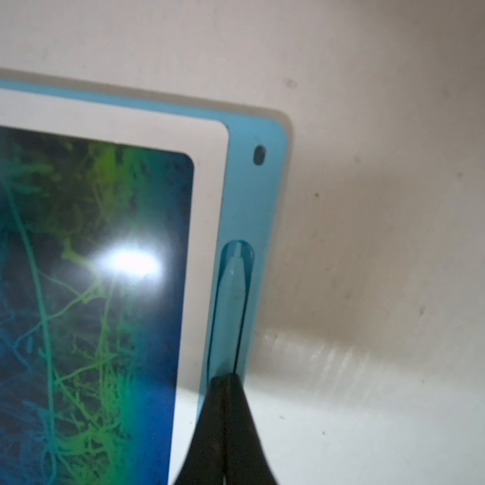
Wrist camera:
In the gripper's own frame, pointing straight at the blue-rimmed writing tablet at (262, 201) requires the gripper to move up.
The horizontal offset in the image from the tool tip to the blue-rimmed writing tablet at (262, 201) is 0.5 in to the right.
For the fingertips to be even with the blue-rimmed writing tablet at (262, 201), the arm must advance 0.5 in.
